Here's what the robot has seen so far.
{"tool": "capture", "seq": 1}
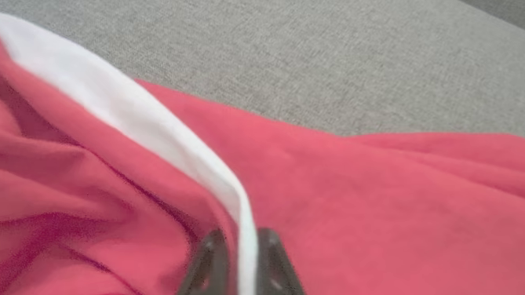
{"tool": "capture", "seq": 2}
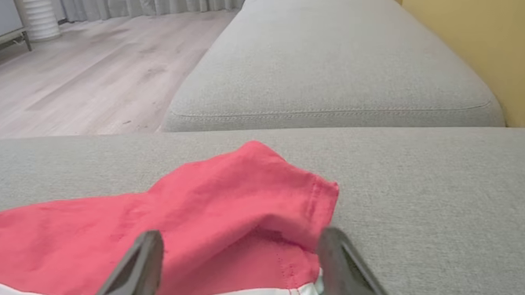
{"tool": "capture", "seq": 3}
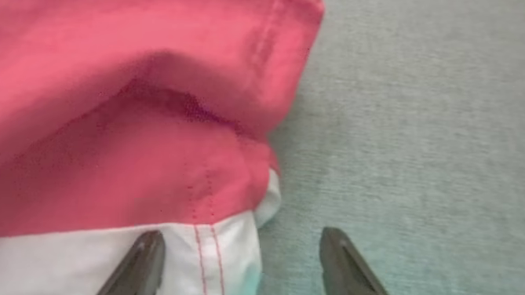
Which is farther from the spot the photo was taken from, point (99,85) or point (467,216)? I think point (467,216).
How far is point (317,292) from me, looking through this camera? Around 11.5 centimetres.
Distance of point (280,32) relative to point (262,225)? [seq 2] It's about 78.0 centimetres.
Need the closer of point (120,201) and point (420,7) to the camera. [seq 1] It looks like point (120,201) is nearer.
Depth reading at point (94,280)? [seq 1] 8.9 centimetres.
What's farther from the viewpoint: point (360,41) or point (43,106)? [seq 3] Point (360,41) is the farther one.
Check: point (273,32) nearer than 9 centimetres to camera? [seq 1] No
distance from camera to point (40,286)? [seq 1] It's 8.6 centimetres away.
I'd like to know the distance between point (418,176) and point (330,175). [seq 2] Roughly 7.6 centimetres.
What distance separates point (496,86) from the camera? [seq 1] It's roughly 19.2 centimetres from the lens.
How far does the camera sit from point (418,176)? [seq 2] Depth: 34.6 centimetres.
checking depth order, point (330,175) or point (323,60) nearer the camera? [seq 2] Looks like point (330,175).
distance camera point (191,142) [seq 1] I'd estimate 10.0 centimetres.
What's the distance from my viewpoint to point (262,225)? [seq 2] It's about 21.9 centimetres away.
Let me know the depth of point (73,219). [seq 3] 9.5 centimetres from the camera.
